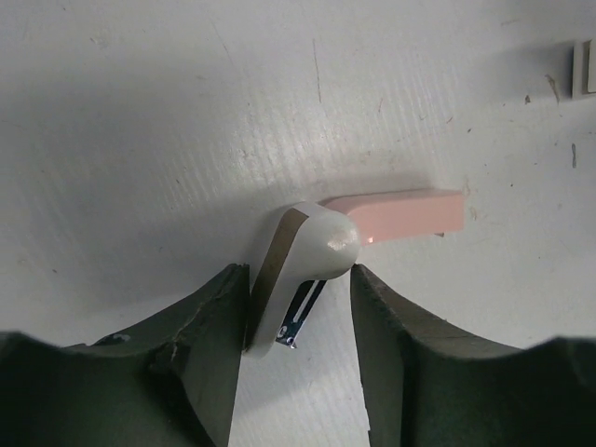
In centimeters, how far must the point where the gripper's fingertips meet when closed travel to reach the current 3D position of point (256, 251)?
1.9

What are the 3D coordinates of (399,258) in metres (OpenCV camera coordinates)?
(0.048, 0.015, 0.171)

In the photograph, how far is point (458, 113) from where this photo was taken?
0.166 m

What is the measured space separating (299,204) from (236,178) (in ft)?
0.089

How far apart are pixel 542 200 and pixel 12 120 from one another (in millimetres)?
234

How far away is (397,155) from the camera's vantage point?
161 mm

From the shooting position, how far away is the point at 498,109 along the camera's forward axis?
0.561 ft

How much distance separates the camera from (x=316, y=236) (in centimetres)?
12.6

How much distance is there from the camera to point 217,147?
0.460 ft

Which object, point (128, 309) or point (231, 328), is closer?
point (231, 328)

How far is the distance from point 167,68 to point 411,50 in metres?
0.100

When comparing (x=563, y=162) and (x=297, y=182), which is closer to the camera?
(x=297, y=182)

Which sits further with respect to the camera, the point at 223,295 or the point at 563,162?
the point at 563,162

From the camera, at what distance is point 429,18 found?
0.153 metres

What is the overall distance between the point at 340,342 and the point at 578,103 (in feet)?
0.556

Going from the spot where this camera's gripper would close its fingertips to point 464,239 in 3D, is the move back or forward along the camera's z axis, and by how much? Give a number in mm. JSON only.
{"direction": "forward", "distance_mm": 30}

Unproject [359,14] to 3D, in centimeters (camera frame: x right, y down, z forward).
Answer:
(2.5, -8.5, 14.5)

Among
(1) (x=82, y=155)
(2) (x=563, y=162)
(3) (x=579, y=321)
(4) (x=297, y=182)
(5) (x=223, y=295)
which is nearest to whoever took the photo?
(5) (x=223, y=295)

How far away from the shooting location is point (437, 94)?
0.161m

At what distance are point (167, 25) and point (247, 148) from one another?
0.051 m

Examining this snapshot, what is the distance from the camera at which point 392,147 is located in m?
0.160

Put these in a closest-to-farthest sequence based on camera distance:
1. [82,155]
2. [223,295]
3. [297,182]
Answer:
[223,295], [82,155], [297,182]

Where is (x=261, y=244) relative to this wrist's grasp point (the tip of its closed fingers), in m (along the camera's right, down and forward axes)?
(-0.016, -0.011, 0.003)

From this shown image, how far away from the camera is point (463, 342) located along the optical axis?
0.072 metres

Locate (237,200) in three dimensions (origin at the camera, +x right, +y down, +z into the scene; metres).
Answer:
(-0.024, -0.011, 0.146)

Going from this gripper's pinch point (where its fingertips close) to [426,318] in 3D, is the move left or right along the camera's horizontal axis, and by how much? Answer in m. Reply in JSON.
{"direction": "right", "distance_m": 0.031}
